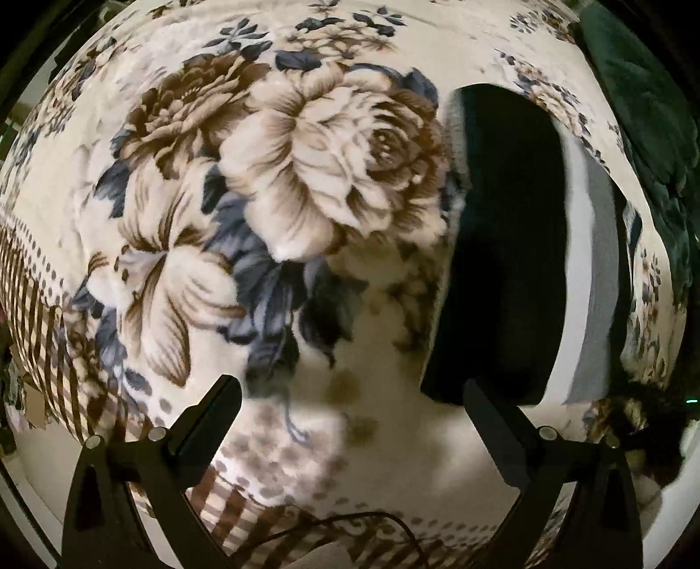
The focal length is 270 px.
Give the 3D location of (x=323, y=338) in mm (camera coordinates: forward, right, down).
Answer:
(171, -18, 25)

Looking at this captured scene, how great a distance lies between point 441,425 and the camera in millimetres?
179

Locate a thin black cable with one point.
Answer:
[356,515]

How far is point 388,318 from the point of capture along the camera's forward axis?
176 millimetres

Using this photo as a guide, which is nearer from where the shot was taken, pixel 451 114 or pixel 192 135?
pixel 192 135

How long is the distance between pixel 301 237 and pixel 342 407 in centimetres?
11.4

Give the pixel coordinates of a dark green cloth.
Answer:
(643,96)

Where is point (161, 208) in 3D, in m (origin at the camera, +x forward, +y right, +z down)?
(0.154, -0.139, -0.066)

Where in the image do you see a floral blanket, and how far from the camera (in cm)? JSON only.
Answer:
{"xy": [271, 184], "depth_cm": 16.6}

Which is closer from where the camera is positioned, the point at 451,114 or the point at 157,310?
the point at 157,310

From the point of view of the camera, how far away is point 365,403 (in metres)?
0.173

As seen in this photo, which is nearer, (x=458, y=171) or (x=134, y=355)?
(x=134, y=355)

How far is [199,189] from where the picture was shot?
6.25 inches

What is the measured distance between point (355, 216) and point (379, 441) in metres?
0.157

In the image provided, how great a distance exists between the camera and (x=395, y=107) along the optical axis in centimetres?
18.1

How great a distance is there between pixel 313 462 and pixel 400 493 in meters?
0.076

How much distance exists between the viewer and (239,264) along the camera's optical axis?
16.3 centimetres

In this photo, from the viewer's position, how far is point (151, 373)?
0.152 metres

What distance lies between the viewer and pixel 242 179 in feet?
0.535

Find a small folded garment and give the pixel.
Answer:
[508,245]

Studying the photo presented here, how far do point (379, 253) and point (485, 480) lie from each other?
219 mm
